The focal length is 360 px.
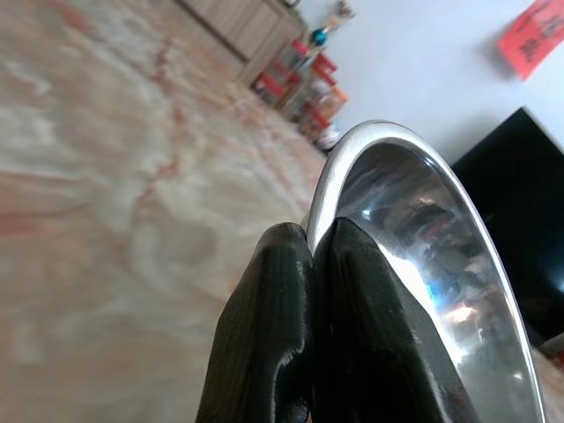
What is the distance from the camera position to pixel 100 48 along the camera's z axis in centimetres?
42.5

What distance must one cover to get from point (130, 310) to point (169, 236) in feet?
0.256

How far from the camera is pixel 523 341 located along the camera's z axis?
7.44 inches

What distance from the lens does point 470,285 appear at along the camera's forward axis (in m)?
0.199

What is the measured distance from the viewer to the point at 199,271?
0.914ft

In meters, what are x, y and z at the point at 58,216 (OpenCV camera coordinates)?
(-0.144, 0.002, 0.224)

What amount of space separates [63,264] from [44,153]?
0.313 ft

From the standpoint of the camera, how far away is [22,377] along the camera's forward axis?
0.156 m

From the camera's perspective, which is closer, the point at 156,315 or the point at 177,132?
the point at 156,315

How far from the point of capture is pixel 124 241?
0.248m

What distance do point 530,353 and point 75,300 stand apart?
24.5 cm

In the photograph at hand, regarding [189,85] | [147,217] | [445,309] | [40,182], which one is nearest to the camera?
[445,309]

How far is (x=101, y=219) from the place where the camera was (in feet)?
0.810

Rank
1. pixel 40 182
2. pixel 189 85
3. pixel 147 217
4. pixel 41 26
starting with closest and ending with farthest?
pixel 40 182
pixel 147 217
pixel 41 26
pixel 189 85

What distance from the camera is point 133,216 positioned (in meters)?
0.270

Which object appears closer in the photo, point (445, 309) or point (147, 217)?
point (445, 309)

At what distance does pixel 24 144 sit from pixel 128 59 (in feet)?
0.860

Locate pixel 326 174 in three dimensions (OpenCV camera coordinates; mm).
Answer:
(11, -11, 101)

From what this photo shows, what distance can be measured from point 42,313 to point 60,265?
0.032 meters

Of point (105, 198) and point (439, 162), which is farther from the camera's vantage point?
point (105, 198)

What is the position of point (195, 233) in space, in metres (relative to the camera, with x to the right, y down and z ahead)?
(-0.078, 0.018, 0.307)

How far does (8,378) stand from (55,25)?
38.6cm

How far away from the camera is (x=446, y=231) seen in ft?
0.635
